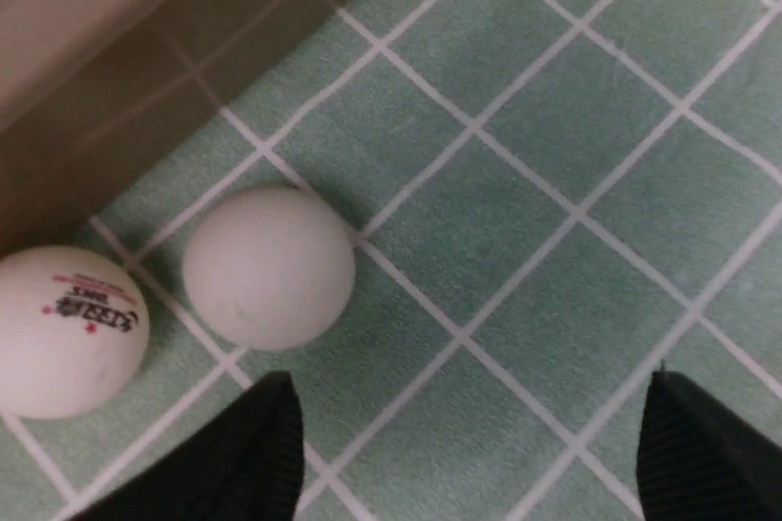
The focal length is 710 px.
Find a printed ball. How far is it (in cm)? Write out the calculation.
Location: (50, 332)
Edge pixels: (15, 253), (86, 412)
Size in the image = √((86 - 15)² + (412 - 253)²) = 174 px
Real size ≈ 3.8 cm
Depth = focal length × real size / size in the image = 710 × 3.8 / 174 = 15.5 cm
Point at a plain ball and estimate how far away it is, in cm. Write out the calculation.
Location: (268, 269)
Edge pixels: (210, 328), (331, 207)
Size in the image = √((331 - 210)² + (328 - 207)²) = 171 px
Real size ≈ 4.1 cm
Depth = focal length × real size / size in the image = 710 × 4.1 / 171 = 17.0 cm
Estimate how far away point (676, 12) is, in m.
0.231
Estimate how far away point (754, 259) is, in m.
0.200
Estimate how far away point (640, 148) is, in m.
0.212
